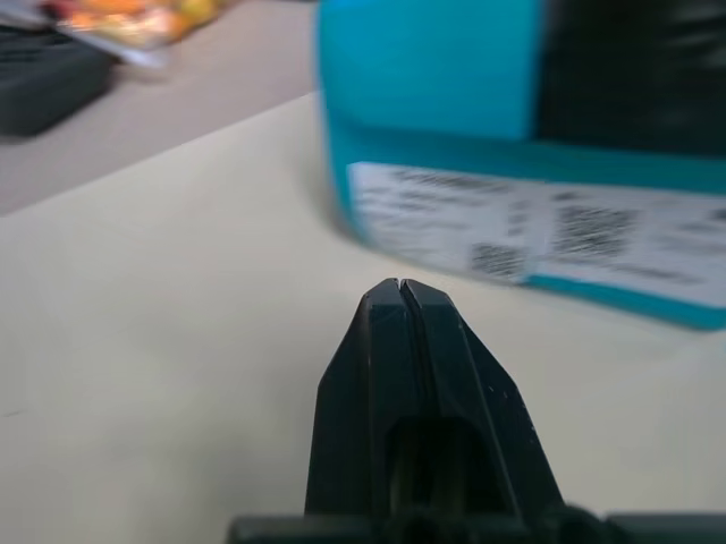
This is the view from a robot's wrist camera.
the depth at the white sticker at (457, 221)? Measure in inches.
About 5.2 in
